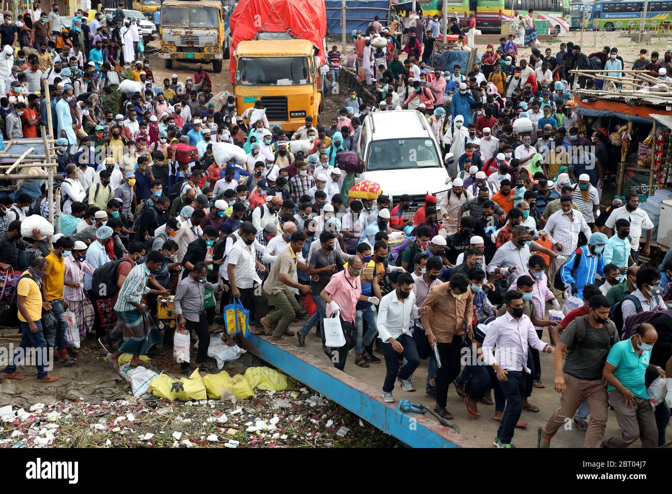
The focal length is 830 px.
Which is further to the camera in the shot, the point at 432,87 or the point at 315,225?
the point at 432,87

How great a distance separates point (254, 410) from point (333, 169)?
5037 mm

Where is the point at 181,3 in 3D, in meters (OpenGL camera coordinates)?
(-5.30, 8.37, -28.48)

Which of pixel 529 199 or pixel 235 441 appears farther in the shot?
pixel 529 199

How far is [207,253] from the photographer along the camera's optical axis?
9.73m

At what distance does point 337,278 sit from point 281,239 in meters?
1.51

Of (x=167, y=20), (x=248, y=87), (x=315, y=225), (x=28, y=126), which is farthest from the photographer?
(x=167, y=20)

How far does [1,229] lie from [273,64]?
10990 mm

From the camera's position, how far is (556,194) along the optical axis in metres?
12.3

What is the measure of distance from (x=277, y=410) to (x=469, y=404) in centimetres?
220

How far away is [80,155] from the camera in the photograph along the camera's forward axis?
13.4 m

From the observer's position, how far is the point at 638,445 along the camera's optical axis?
745 cm

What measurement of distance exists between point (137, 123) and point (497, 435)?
432 inches

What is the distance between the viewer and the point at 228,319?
9.71 meters

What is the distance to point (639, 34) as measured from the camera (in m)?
36.2

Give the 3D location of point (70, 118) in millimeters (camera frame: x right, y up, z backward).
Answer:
(-4936, 2394, -15391)

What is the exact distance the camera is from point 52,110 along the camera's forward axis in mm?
15609

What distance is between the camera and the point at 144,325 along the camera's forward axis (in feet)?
30.6

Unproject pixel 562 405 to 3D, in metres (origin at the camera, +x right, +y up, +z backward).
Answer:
(1.92, -1.35, -7.02)

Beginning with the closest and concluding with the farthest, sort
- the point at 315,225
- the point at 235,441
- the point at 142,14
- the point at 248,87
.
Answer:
1. the point at 235,441
2. the point at 315,225
3. the point at 248,87
4. the point at 142,14

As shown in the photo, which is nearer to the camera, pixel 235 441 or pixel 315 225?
pixel 235 441

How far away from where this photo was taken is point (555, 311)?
9.49 meters

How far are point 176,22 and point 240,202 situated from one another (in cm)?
1952
